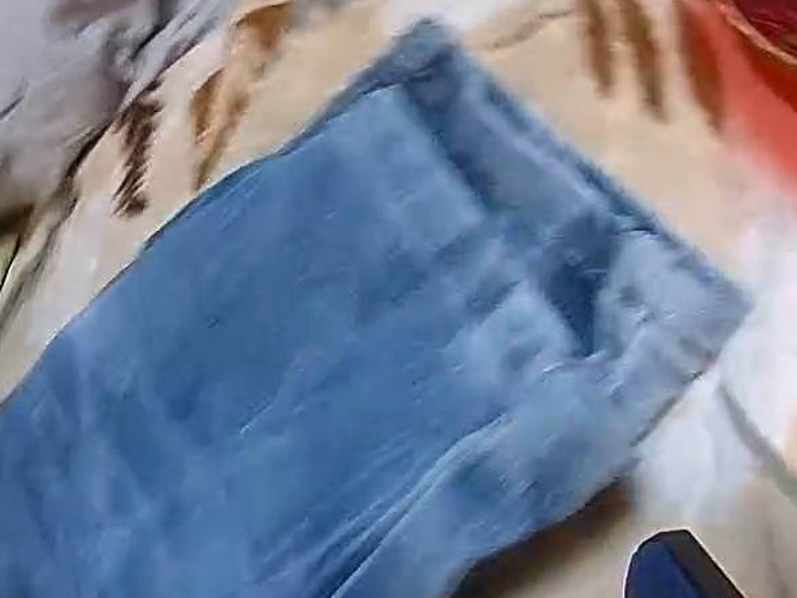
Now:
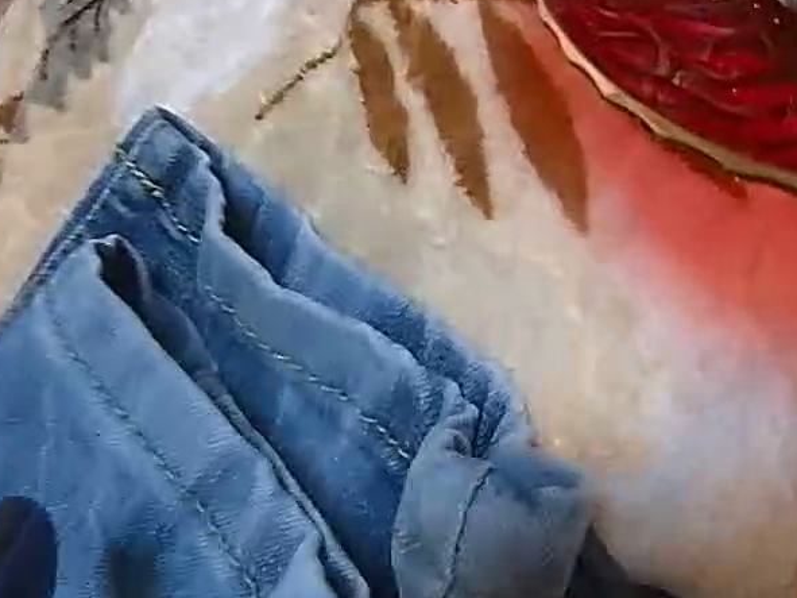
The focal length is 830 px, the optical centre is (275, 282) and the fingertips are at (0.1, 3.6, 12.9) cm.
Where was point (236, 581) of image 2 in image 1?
[467, 306]
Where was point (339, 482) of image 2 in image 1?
[536, 268]
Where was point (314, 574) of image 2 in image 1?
[530, 298]
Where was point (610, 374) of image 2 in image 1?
[726, 218]
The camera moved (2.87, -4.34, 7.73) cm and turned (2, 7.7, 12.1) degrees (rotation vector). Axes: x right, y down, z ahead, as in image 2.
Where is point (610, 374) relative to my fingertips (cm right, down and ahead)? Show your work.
Match in image 1: (726, 218)
Lens distortion: too large to triangulate
Depth by eye ≈ 11.6 cm
Right of the camera ≈ 5.0 cm
Down from the camera ≈ 1.4 cm
Offset = (right, down, depth) - fingertips = (5.0, 1.4, 11.6) - (0.1, 3.6, 12.9) = (4.9, -2.2, -1.3) cm
Between the fingers? no
